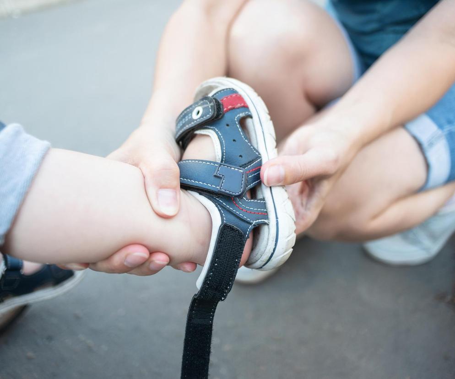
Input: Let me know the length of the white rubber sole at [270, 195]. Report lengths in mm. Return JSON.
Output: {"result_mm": 141}
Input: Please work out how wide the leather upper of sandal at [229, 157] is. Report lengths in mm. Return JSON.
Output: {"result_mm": 60}
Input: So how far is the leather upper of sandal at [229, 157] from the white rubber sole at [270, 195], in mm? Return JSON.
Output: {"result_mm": 44}
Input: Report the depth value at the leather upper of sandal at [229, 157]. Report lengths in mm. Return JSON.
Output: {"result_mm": 461}
